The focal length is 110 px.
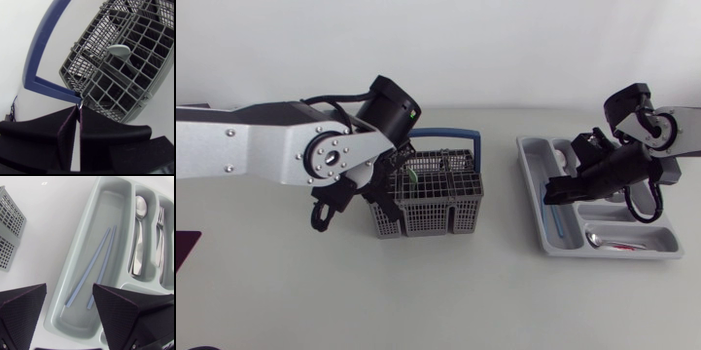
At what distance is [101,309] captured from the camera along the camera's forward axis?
0.095 m

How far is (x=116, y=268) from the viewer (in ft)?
0.599

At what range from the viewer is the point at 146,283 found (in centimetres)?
15.5

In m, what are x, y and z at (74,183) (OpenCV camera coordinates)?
(-0.030, -0.241, 0.267)

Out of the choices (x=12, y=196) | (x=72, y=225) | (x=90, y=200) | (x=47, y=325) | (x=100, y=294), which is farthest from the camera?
(x=12, y=196)

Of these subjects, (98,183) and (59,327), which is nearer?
(59,327)

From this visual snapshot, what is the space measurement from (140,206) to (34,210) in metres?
0.269

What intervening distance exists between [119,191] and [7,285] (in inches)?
14.11

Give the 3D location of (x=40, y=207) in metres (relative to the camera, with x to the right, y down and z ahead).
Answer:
(-0.117, -0.147, 0.243)

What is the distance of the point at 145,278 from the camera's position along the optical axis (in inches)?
6.75

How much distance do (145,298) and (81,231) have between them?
5.48 inches

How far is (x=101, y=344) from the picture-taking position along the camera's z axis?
0.143m

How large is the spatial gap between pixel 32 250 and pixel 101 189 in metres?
0.231

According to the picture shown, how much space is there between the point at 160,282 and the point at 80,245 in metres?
0.190

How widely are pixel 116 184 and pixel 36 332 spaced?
38.5cm

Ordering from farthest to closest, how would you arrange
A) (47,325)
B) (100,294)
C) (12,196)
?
(12,196) → (47,325) → (100,294)

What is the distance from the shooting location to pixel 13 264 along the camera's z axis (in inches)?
8.08

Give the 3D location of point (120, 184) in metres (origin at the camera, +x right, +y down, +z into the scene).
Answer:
(0.091, -0.191, 0.214)

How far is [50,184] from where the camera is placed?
268mm

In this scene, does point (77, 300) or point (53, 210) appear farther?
point (53, 210)

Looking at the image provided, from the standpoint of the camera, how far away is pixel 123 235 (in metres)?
0.197

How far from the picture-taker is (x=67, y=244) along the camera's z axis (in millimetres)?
217

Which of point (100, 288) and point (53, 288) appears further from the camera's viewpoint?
point (53, 288)
